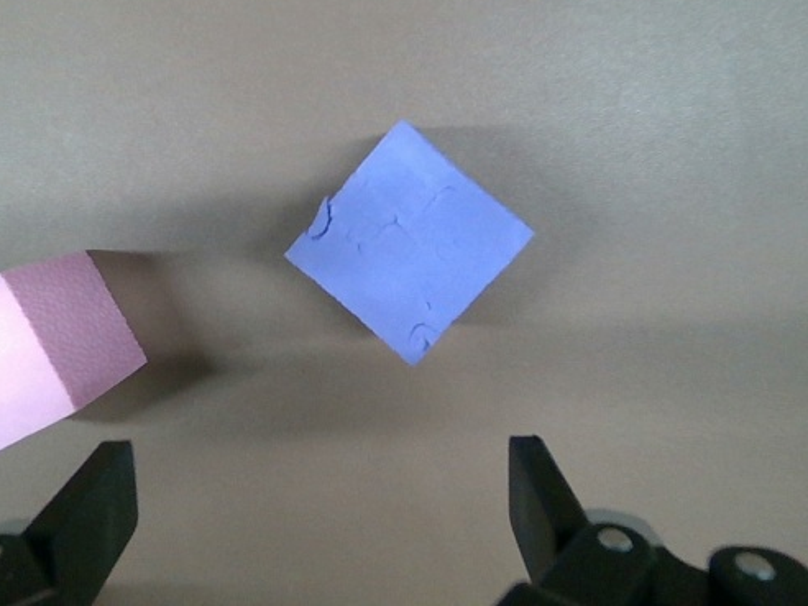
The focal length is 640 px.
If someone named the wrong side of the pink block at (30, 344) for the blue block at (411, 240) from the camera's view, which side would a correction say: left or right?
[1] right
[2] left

[1]

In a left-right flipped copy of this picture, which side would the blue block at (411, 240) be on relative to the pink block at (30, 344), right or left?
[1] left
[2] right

[1]

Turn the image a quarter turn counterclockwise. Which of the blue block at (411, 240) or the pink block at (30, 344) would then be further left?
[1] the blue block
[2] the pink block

[1]

